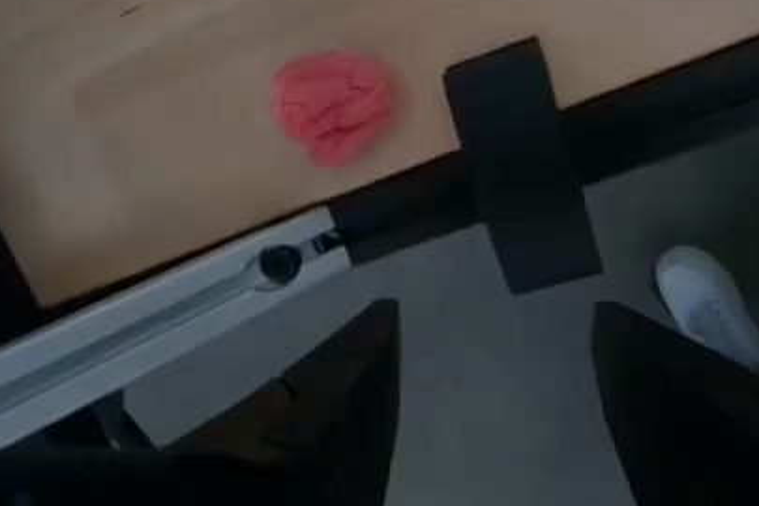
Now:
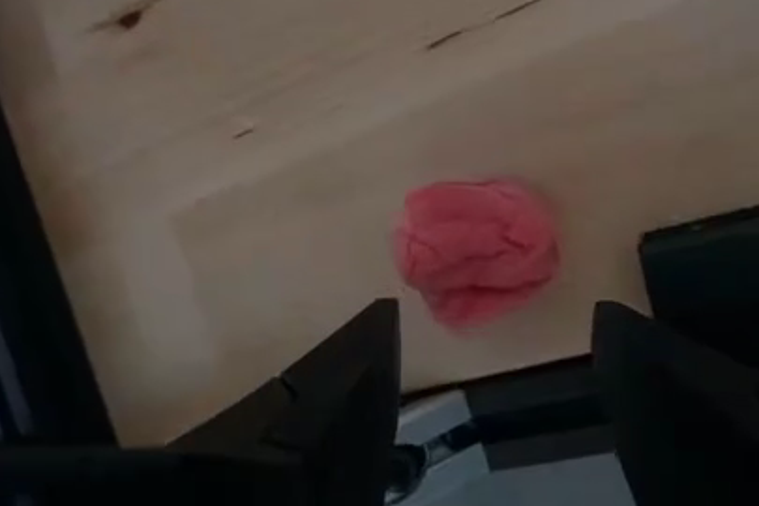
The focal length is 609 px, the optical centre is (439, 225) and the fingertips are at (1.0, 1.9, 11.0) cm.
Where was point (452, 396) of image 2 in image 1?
[318, 211]
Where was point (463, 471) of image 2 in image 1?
[330, 265]
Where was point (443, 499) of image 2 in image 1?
[312, 286]
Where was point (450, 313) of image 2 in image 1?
[319, 154]
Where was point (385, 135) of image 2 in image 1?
[251, 10]
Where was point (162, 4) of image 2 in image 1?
out of view
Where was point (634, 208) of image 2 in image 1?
[438, 51]
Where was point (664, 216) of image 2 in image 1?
[459, 53]
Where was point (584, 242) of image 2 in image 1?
[407, 79]
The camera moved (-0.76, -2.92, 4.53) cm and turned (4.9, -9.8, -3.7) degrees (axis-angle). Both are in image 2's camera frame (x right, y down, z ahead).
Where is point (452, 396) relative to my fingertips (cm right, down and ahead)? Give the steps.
Same point in image 1: (318, 211)
Lens distortion: small
With the camera's turn undone = (318, 211) rotated by (-4.9, 9.8, 3.7) degrees = (423, 259)
Shift in y = 259 - 396 = -137 px
Pixels from centre = 259 - 225 = 34 px
Depth = (focal length × move down - pixels from centre × move ahead) / shift = (609 × (-2.92) - 34 × 4.53) / (-137) = (-1778.28 - 154.02) / (-137) = -1932.3 / (-137) = 14.1 cm
Right of the camera = (x - centre x) × depth / focal length = (452 - 439) × 14.1 / 609 = 0.3 cm
Down from the camera = (y - centre y) × depth / focal length = (396 - 225) × 14.1 / 609 = 4.0 cm
Offset = (right, down, depth) - fingertips = (0.3, 4.0, 14.1) - (1.0, 1.9, 11.0) = (-0.7, 2.1, 3.1) cm
Between the fingers? no
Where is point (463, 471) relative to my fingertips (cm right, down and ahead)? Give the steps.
Same point in image 1: (330, 265)
Lens distortion: small
With the camera's turn undone = (330, 265) rotated by (-4.9, 9.8, 3.7) degrees = (431, 313)
Shift in y = 313 - 471 = -158 px
Pixels from centre = 313 - 225 = 88 px
Depth = (focal length × move down - pixels from centre × move ahead) / shift = (609 × (-2.92) - 88 × 4.53) / (-158) = (-1778.28 - 398.64) / (-158) = -2176.92 / (-158) = 13.8 cm
Right of the camera = (x - centre x) × depth / focal length = (463 - 439) × 13.8 / 609 = 0.5 cm
Down from the camera = (y - centre y) × depth / focal length = (471 - 225) × 13.8 / 609 = 5.6 cm
Offset = (right, down, depth) - fingertips = (0.5, 5.6, 13.8) - (1.0, 1.9, 11.0) = (-0.5, 3.7, 2.8) cm
Between the fingers? no
